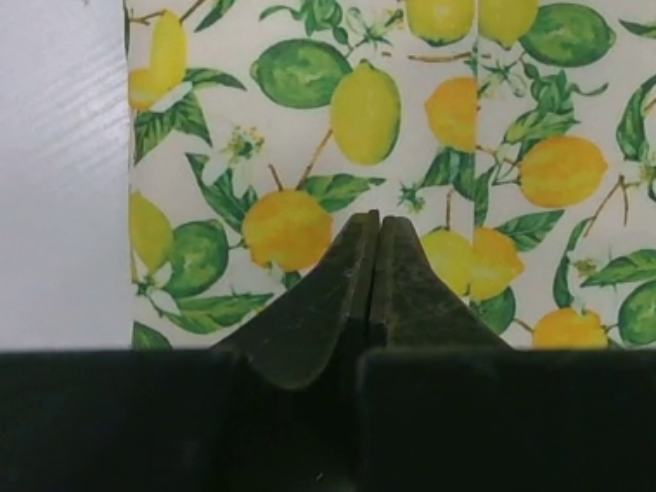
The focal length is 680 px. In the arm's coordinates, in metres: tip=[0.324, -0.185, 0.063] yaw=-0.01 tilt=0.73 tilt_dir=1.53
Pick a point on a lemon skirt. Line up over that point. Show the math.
Lemon skirt: pixel (594, 4)
Spot straight below the gripper: (383, 199)
Error right in the picture ≈ 0.055 m
Error up in the picture ≈ 0.050 m
Picture right, in the arm's axes = (cos(yaw), sin(yaw)) = (cos(-0.01), sin(-0.01)) = (1.000, -0.010)
Picture up, in the arm's axes = (-sin(yaw), cos(yaw)) = (0.010, 1.000)
Move = error right · picture right + error up · picture up = 0.055 · (1.000, -0.010) + 0.050 · (0.010, 1.000) = (0.056, 0.049) m
Target = tip + move = (0.324, -0.185) + (0.056, 0.049) = (0.380, -0.136) m
Distance to move = √(0.056² + 0.049²) = 0.074 m
Lined up before the move (within 0.02 m)? 0.074 ≥ 0.02, so no
